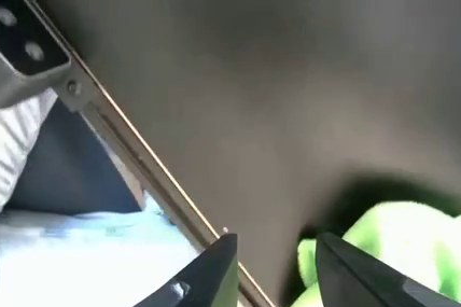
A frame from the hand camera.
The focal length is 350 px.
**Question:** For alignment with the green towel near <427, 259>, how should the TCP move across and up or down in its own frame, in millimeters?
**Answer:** Right by 90 mm / down by 51 mm.

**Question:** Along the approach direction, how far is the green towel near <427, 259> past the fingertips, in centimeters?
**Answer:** Approx. 7.9 cm.

